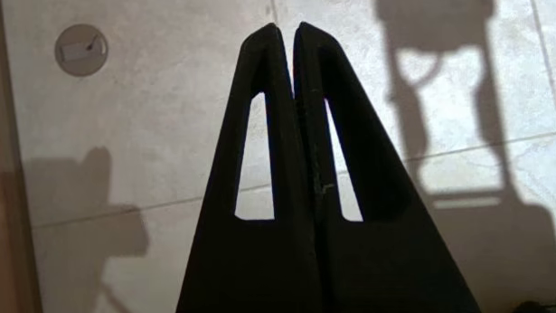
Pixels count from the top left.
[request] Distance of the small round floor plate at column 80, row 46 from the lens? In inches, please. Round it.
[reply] roughly 26 in
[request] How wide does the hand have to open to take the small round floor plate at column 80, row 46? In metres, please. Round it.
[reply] roughly 0.06 m
